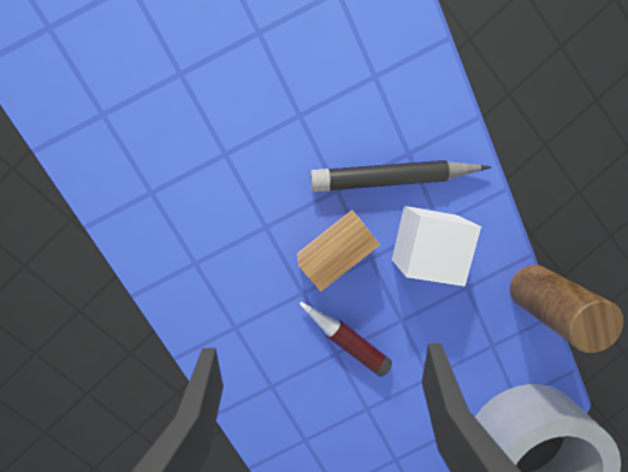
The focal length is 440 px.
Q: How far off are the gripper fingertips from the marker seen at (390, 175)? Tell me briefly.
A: Estimated at 17.8 cm.
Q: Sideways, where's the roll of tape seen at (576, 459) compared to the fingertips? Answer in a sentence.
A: I'd say 21.2 cm right.
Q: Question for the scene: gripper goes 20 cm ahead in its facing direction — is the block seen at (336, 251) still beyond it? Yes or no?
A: no
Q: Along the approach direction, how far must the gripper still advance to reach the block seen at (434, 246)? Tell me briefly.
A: 13.4 cm forward.
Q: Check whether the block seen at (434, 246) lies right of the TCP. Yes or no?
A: yes
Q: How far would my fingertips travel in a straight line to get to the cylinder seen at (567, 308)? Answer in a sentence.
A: It's 19.7 cm.
